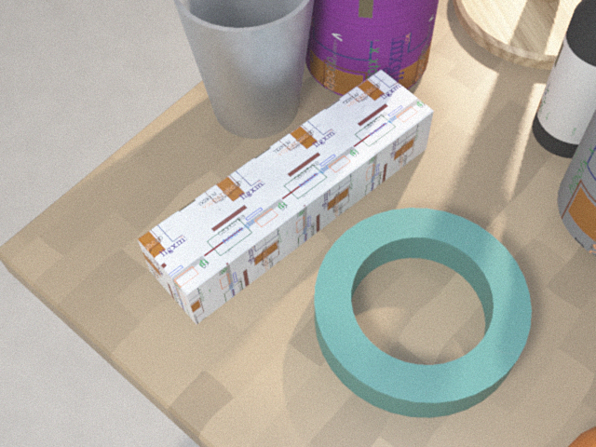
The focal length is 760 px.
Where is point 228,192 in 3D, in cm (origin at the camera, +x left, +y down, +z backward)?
(3.9, -1.8, -42.9)

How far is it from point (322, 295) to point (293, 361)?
40 mm

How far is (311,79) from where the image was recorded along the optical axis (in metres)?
0.525

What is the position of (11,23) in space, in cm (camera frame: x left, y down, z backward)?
(54.6, -38.1, -145.1)

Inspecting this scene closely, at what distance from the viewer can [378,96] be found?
18.27 inches

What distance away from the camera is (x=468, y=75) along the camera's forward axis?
1.717 feet

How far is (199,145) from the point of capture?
49.6 cm

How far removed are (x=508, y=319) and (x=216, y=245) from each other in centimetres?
16.0

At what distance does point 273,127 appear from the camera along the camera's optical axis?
1.610 ft

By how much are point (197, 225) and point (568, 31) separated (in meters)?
0.233

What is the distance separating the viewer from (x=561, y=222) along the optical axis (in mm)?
460

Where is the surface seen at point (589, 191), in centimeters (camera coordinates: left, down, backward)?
(-15.9, -1.7, -41.3)

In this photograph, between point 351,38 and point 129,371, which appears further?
point 351,38

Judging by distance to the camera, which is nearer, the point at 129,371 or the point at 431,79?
the point at 129,371

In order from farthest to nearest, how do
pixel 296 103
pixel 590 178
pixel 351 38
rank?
pixel 296 103, pixel 351 38, pixel 590 178

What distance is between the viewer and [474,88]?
51.7 centimetres

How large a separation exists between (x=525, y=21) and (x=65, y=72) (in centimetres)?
104.0

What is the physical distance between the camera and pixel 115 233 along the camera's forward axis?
0.462m

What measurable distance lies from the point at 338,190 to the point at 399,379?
0.116 m

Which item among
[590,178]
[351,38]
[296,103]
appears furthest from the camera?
[296,103]

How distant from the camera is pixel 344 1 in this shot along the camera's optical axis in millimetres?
439

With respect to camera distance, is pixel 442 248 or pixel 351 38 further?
pixel 351 38
